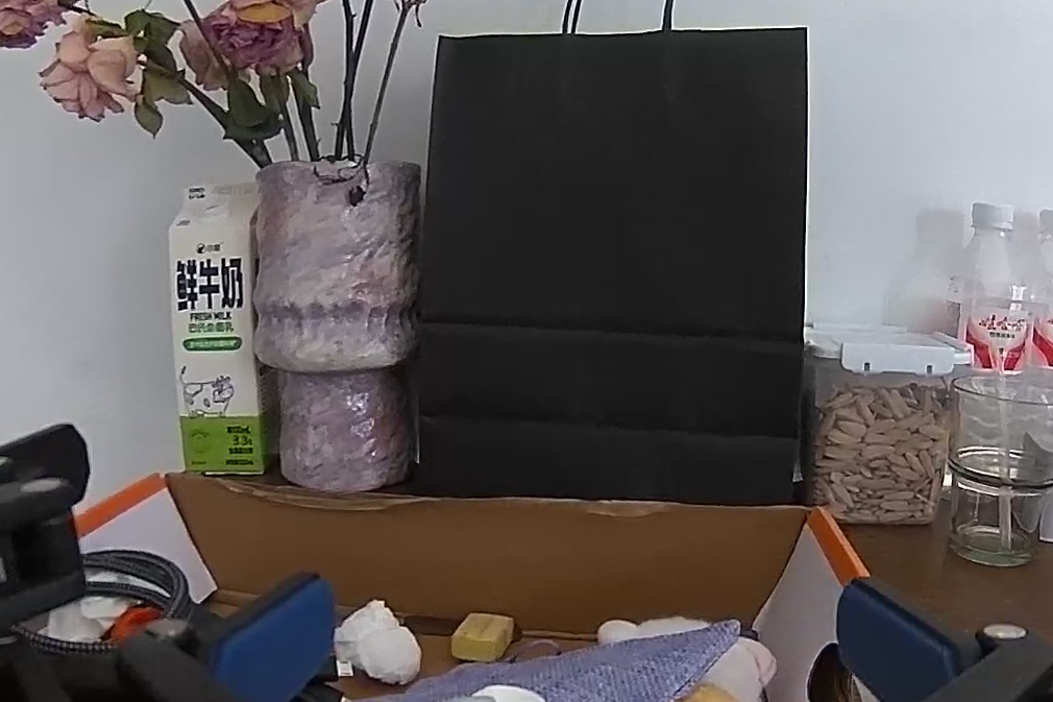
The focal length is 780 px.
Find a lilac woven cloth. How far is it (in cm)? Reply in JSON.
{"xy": [630, 688], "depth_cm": 21.3}
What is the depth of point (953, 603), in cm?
39.0
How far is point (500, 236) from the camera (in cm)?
50.7
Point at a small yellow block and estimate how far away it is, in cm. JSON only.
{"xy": [481, 636], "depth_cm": 33.1}
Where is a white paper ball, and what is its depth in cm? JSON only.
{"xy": [380, 647], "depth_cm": 31.2}
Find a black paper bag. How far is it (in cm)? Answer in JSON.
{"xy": [614, 271], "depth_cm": 50.0}
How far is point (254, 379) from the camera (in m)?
0.574
